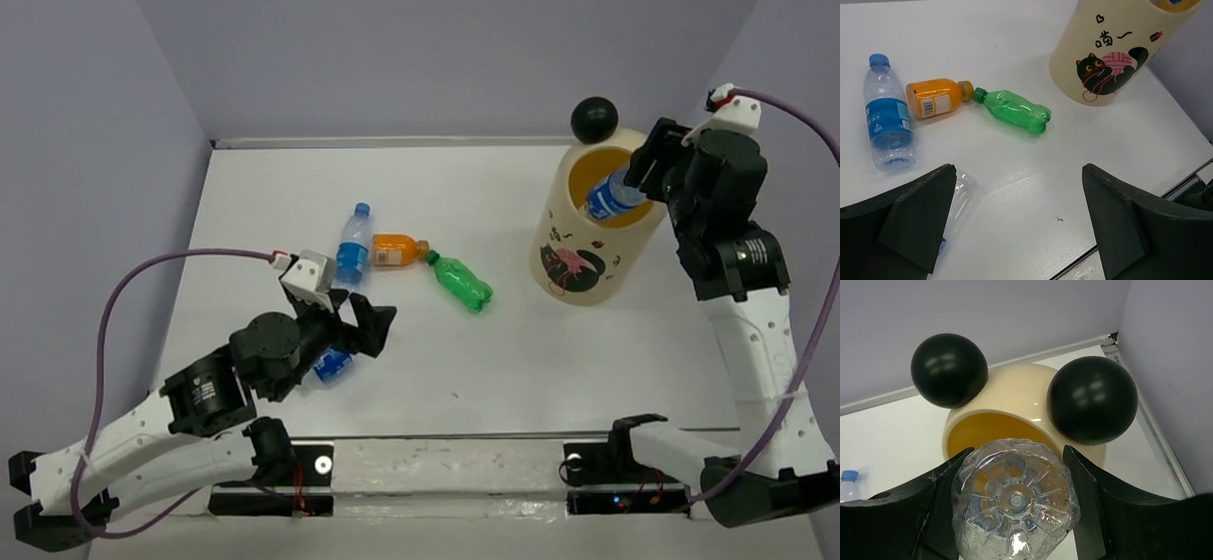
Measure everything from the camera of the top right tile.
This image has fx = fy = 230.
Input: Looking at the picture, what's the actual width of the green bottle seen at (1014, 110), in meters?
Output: 0.059 m
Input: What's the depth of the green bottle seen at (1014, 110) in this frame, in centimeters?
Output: 44.7 cm
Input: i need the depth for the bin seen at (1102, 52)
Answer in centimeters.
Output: 43.8 cm
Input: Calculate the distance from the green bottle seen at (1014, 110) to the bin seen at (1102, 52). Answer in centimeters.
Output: 20.2 cm
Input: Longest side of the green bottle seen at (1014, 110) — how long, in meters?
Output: 0.156 m
